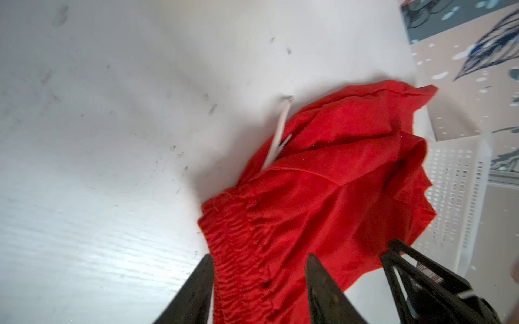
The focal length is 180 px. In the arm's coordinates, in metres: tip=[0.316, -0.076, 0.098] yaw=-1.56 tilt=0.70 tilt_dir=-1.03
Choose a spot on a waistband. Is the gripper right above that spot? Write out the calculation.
Waistband: pixel (233, 233)
Where the gripper would land: (211, 218)
Gap right in the picture ~ 0.016 m
Gap up in the picture ~ -0.013 m
Picture right, in the arm's axes = (cos(yaw), sin(yaw)) = (cos(-1.56), sin(-1.56)) = (0.011, -1.000)
Picture up, in the arm's axes = (-sin(yaw), cos(yaw)) = (1.000, 0.011)
Move = gap right * picture right + gap up * picture up = 0.016 * (0.011, -1.000) + (-0.013) * (1.000, 0.011) = (-0.013, -0.016) m
Target = tip + move = (0.316, -0.076) + (-0.013, -0.016) = (0.303, -0.092) m
Length of the move = sqrt((-0.013)**2 + (-0.016)**2) = 0.021 m
Lined up (within 0.02 m)? 0.021 >= 0.02, so no
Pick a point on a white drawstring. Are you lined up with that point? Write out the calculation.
White drawstring: pixel (276, 140)
Where the gripper would land: (211, 218)
Gap right in the picture ~ 0.068 m
Gap up in the picture ~ 0.055 m
Picture right, in the arm's axes = (cos(yaw), sin(yaw)) = (cos(-1.56), sin(-1.56)) = (0.011, -1.000)
Picture up, in the arm's axes = (-sin(yaw), cos(yaw)) = (1.000, 0.011)
Move = gap right * picture right + gap up * picture up = 0.068 * (0.011, -1.000) + 0.055 * (1.000, 0.011) = (0.056, -0.067) m
Target = tip + move = (0.316, -0.076) + (0.056, -0.067) = (0.372, -0.143) m
Length of the move = sqrt(0.056**2 + (-0.067)**2) = 0.087 m
Lined up (within 0.02 m)? 0.087 >= 0.02, so no
